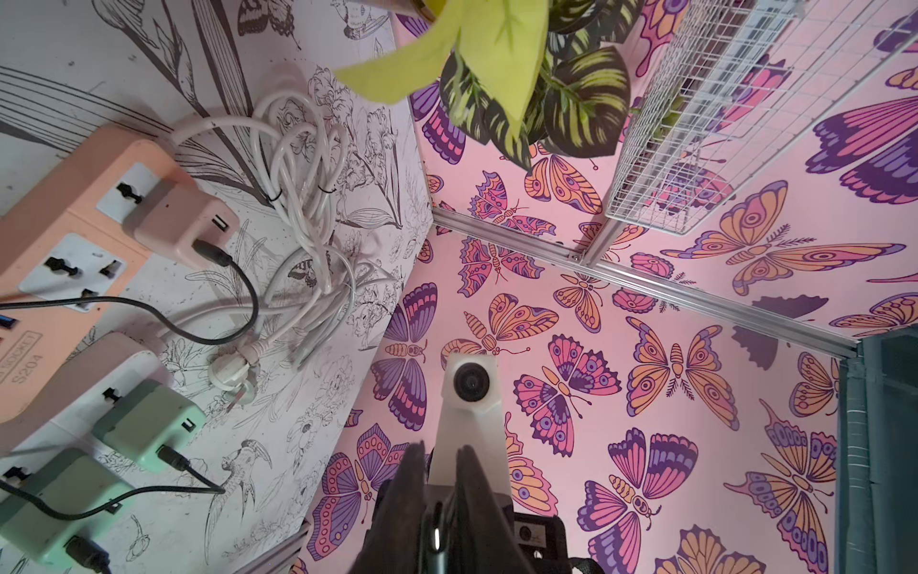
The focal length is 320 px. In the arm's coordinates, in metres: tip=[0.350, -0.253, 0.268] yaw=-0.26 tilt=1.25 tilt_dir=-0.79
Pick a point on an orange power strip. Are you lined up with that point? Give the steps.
Orange power strip: at (64, 223)
Going straight down, the gripper lands: left of the picture
Offset right in the picture ≈ 0.028 m
Offset up in the picture ≈ -0.016 m
Picture right, in the arm's axes = (cos(yaw), sin(yaw)) = (cos(-0.26), sin(-0.26)) = (0.966, -0.257)
Picture up, in the arm's axes = (-sin(yaw), cos(yaw)) = (0.257, 0.966)
Move = offset right × picture right + offset up × picture up = 0.028 × (0.966, -0.257) + (-0.016) × (0.257, 0.966) = (0.023, -0.023) m
Goal = tip + move = (0.350, -0.253) + (0.023, -0.023) = (0.373, -0.276) m
Length of the move = √(0.023² + (-0.023)²) = 0.033 m
Lined up (within 0.02 m)? 0.033 ≥ 0.02, so no
